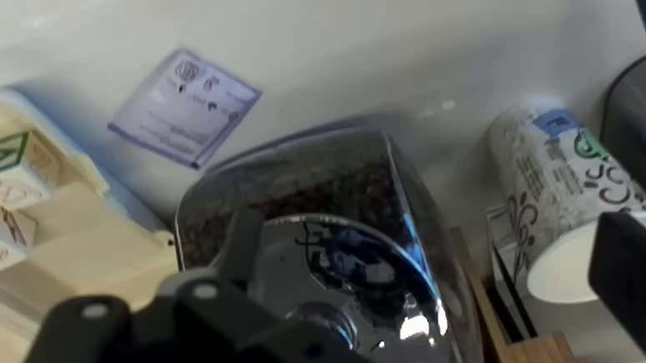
[INFO] shallower of point (222,273) and point (77,150): point (222,273)
[INFO] depth to the paper cup at (548,200) (inches): 14.0
[INFO] point (403,36) depth estimate (inches): 13.9
[INFO] distance from camera to point (594,133) (inches): 17.6
[INFO] point (24,163) depth (from camera) (inches): 13.4
[INFO] nearer the camera, point (201,37) or point (243,252): point (243,252)
